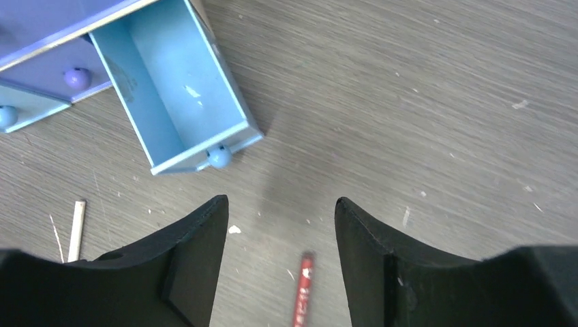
Estimate the left/right move needed to align the gripper with the blue drawer seen at 175,85. Report lengths in centimetres.

9.8 centimetres left

sideways move needed to align with the red gloss tube (centimetres)?

2.1 centimetres right

